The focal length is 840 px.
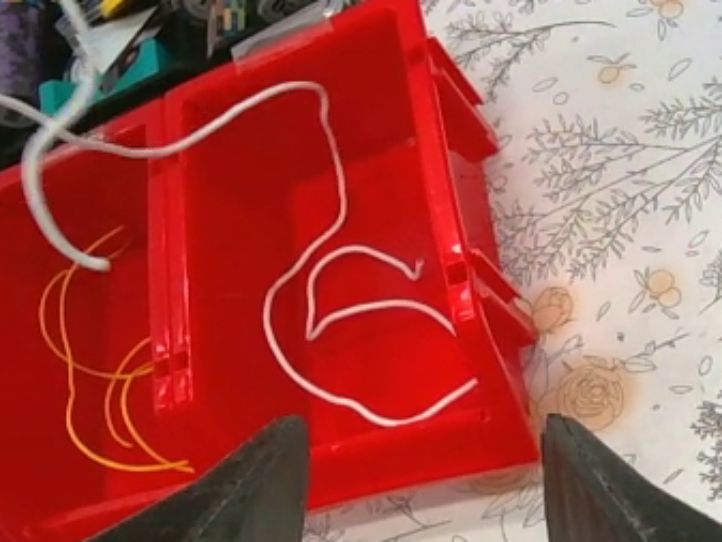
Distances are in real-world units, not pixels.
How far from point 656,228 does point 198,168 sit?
0.187 m

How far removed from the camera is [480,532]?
0.319 meters

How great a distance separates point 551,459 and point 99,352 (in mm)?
349

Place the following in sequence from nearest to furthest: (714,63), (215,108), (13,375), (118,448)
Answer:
(714,63) → (215,108) → (13,375) → (118,448)

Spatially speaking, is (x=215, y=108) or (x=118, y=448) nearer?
(x=215, y=108)

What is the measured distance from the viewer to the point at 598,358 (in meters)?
0.319

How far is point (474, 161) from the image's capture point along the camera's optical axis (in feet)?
1.189

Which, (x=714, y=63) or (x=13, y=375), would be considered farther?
(x=13, y=375)

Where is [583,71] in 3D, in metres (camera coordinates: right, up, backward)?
(0.097, 0.086, -0.364)

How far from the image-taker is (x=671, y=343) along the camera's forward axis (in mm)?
307

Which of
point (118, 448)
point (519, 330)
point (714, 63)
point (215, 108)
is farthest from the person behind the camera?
point (118, 448)

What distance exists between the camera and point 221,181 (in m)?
0.369

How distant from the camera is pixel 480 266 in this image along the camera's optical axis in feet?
0.926

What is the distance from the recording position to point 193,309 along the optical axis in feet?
1.069

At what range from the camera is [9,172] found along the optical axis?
407 mm

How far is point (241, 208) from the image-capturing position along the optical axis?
37.6cm

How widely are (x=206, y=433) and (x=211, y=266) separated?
68 mm

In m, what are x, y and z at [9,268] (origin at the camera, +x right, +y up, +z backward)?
(-0.165, 0.000, -0.412)

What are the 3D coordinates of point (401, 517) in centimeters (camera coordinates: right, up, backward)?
(1.7, -10.1, -33.8)

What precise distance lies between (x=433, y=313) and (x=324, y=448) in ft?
0.247

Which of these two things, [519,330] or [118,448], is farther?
[118,448]

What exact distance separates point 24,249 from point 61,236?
3.1 cm

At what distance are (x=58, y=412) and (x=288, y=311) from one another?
12.4cm
